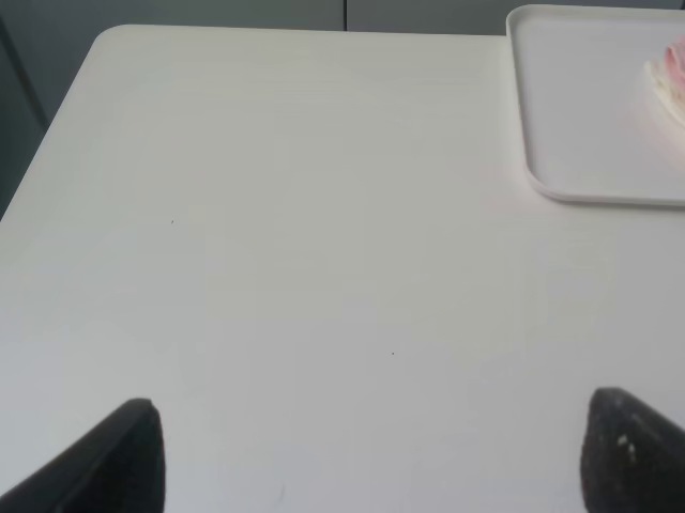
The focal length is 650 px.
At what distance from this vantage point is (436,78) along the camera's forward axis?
24.79 inches

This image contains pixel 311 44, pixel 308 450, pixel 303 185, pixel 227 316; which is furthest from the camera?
pixel 311 44

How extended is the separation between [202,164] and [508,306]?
0.28 m

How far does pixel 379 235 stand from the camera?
49.9cm

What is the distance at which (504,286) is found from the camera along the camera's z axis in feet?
1.53

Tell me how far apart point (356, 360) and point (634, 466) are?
0.34 m

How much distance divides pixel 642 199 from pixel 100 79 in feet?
1.62

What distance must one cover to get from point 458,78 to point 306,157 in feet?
0.60

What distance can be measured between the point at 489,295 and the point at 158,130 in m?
0.32

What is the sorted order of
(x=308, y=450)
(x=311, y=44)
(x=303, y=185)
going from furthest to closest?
1. (x=311, y=44)
2. (x=303, y=185)
3. (x=308, y=450)

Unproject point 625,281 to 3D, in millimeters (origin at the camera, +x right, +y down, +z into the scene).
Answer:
(203, 20, 470)

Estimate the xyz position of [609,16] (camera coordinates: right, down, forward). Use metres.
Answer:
(0.281, -0.249, 0.691)

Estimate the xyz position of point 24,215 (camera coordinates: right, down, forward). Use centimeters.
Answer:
(-24.6, -2.9, 50.9)

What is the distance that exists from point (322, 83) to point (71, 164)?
237 mm

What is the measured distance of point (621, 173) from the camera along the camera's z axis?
54.2 centimetres

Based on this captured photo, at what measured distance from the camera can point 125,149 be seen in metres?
0.56

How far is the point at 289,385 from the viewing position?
41.6 cm

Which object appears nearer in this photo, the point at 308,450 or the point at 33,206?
the point at 308,450

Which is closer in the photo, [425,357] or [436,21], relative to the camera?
[425,357]

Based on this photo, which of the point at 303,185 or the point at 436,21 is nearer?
the point at 303,185

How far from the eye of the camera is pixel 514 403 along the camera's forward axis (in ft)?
1.34

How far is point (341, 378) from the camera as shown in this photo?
0.42 metres

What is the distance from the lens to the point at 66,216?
50.9cm
